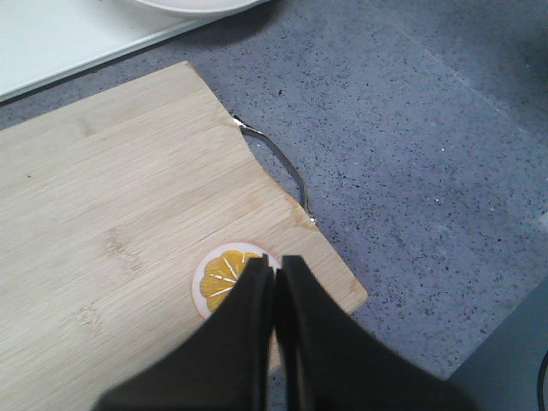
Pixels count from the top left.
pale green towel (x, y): pale green towel not visible
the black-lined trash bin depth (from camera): black-lined trash bin not visible
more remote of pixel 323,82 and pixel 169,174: pixel 323,82
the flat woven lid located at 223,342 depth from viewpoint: flat woven lid not visible
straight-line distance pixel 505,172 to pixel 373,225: 128 mm
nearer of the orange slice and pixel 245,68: the orange slice
